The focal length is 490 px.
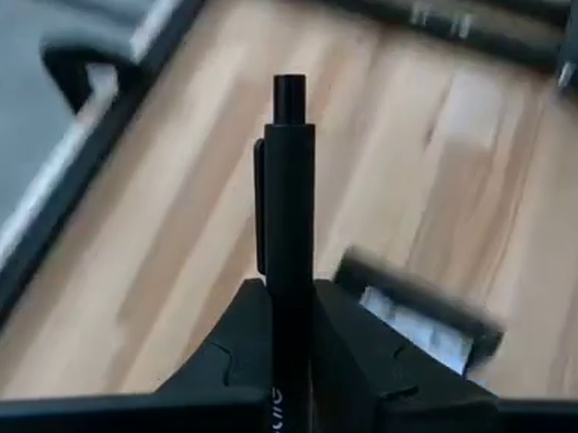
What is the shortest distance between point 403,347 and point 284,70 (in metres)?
0.376

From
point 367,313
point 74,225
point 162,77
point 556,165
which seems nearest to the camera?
point 367,313

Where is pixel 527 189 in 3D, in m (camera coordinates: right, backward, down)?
(0.180, -0.379, -0.020)

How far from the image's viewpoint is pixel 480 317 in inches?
13.25

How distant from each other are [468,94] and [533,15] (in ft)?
0.301

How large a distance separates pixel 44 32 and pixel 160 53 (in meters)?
1.400

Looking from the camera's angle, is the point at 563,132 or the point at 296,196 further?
the point at 563,132

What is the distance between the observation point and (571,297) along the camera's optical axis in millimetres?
347

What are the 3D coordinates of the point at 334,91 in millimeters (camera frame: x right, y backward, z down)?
(37, -413, -105)

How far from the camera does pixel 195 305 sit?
34.0 cm

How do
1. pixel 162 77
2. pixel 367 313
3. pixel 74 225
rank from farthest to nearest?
pixel 162 77, pixel 74 225, pixel 367 313

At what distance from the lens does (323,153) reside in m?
0.390

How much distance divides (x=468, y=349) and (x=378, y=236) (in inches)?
3.83

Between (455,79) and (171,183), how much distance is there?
0.251 meters

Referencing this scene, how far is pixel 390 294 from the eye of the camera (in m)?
0.339

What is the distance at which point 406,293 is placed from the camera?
1.115ft

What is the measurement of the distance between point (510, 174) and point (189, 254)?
0.252m

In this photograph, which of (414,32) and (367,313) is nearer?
(367,313)

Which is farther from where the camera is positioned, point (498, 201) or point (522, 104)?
point (522, 104)

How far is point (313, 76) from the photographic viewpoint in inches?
16.49

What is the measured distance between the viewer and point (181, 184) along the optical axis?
376 mm

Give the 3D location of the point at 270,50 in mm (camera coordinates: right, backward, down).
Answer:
(-16, -429, -145)

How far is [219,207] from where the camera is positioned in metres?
0.370
